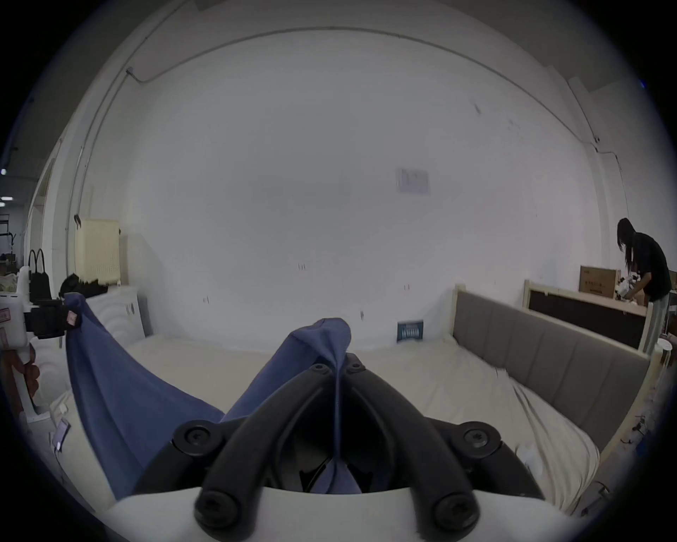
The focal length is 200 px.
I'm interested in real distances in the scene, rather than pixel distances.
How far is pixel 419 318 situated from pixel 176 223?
1.725m

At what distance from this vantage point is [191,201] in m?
1.029

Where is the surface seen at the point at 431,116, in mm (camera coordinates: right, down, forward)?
(670, -1111, 1060)

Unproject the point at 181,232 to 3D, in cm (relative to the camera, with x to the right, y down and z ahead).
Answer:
(-104.1, -25.9, 104.3)

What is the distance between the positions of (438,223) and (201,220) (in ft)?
4.907

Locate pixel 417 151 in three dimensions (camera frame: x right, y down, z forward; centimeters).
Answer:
(51.1, -77.7, 108.4)

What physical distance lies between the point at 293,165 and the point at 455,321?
1.346m

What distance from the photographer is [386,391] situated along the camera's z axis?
0.072 meters

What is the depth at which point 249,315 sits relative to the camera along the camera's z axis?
43.73 inches

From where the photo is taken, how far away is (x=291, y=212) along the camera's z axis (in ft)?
3.540

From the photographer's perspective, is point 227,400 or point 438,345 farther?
point 438,345

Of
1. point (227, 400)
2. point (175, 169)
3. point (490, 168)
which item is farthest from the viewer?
point (490, 168)

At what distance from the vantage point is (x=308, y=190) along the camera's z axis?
1.073 meters

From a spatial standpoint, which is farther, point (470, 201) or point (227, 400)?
point (470, 201)

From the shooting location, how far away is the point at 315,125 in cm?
103.3

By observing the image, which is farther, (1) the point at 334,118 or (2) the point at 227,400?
(1) the point at 334,118

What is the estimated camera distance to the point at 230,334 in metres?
1.112

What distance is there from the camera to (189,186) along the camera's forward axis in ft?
3.337

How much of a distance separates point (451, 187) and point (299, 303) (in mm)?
1221

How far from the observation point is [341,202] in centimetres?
109.1

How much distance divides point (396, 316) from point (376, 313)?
13.0 cm

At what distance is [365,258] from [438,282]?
1.649 ft

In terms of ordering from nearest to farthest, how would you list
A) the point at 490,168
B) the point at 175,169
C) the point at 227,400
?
1. the point at 227,400
2. the point at 175,169
3. the point at 490,168
